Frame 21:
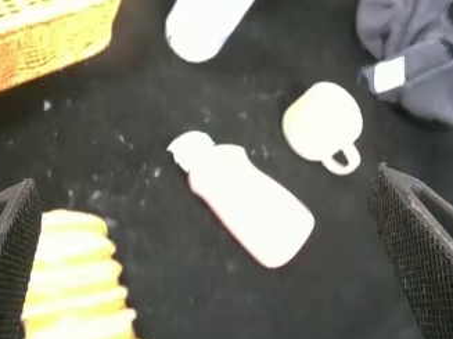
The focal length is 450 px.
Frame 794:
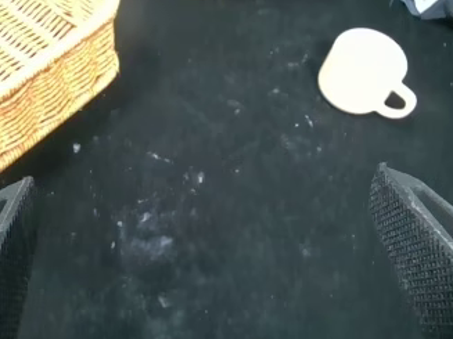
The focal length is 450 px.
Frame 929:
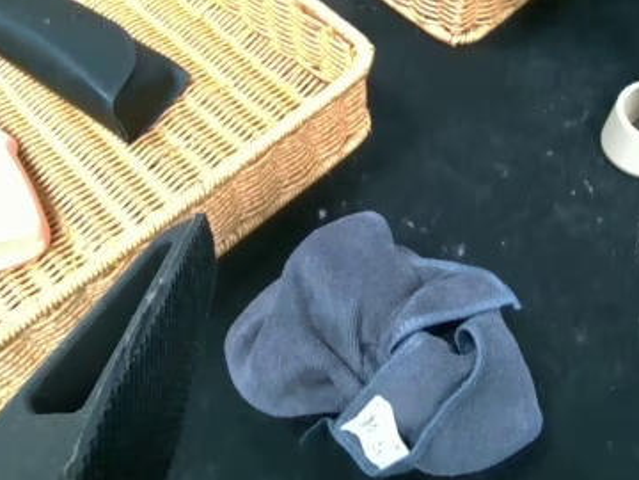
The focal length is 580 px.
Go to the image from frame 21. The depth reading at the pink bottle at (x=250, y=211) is 316 millimetres.
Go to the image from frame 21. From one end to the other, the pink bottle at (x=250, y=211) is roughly 117 millimetres.
